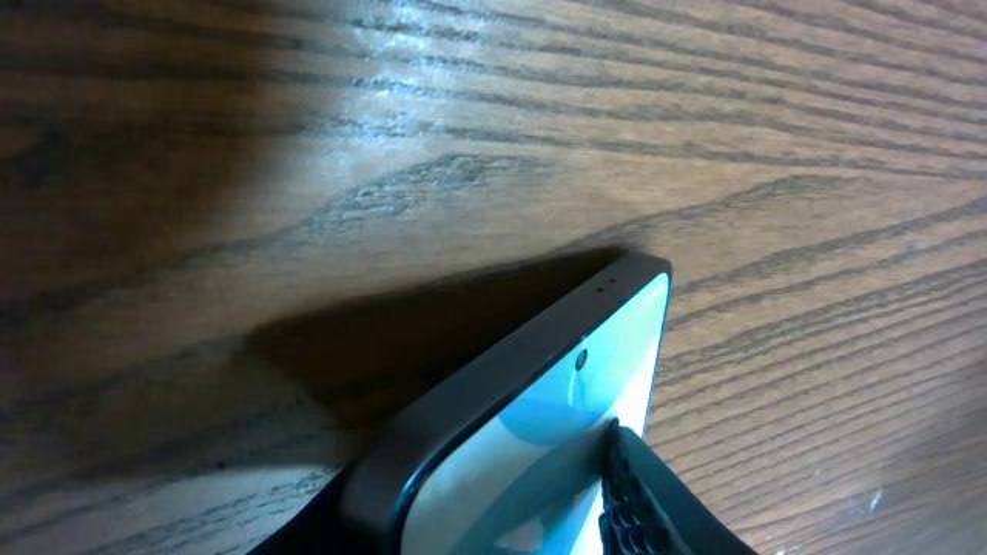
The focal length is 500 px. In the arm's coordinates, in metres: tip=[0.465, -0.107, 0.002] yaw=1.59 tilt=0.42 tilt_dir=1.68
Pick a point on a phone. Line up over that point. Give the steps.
Phone: at (471, 483)
Where the gripper would land: (490, 455)
Offset right in the picture ≈ -0.011 m
Offset up in the picture ≈ 0.015 m, ignoring height (the point only appears below the landing spot because of the viewpoint)
Picture right, in the arm's axes = (cos(yaw), sin(yaw)) = (cos(1.59), sin(1.59)) = (-0.019, 1.000)
Picture up, in the arm's axes = (-sin(yaw), cos(yaw)) = (-1.000, -0.019)
Move = offset right × picture right + offset up × picture up = -0.011 × (-0.019, 1.000) + 0.015 × (-1.000, -0.019) = (-0.015, -0.011) m
Target = tip + move = (0.465, -0.107) + (-0.015, -0.011) = (0.450, -0.118) m
Distance to move = √((-0.015)² + (-0.011)²) = 0.019 m
Lined up to begin with (within 0.02 m)? 0.019 < 0.02, so yes
